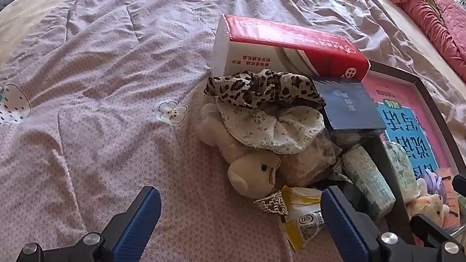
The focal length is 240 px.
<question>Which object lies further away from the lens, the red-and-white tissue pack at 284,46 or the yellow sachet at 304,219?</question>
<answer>the red-and-white tissue pack</answer>
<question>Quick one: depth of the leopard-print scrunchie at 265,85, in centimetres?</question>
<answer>18.9 centimetres</answer>
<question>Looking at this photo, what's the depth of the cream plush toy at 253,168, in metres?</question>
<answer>0.184 metres</answer>
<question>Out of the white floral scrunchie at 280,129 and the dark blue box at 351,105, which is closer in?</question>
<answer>the white floral scrunchie</answer>
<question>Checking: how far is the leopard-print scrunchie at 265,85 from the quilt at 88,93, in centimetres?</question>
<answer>19.6 centimetres</answer>
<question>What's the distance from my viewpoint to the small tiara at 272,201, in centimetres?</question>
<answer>18.2 centimetres</answer>
